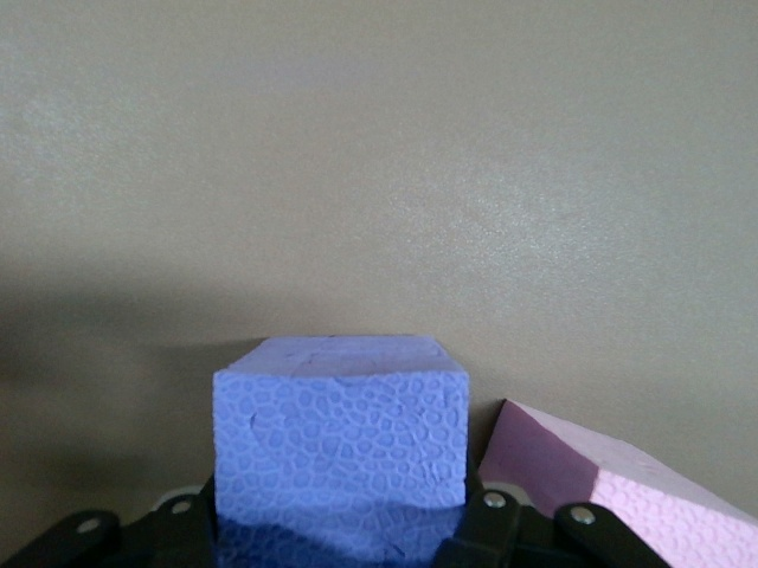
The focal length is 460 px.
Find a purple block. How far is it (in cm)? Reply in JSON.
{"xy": [340, 431], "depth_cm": 10.5}
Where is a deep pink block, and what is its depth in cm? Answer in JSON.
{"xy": [561, 462], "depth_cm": 13.2}
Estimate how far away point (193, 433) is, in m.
0.163
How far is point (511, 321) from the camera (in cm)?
17.6
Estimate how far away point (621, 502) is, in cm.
11.5
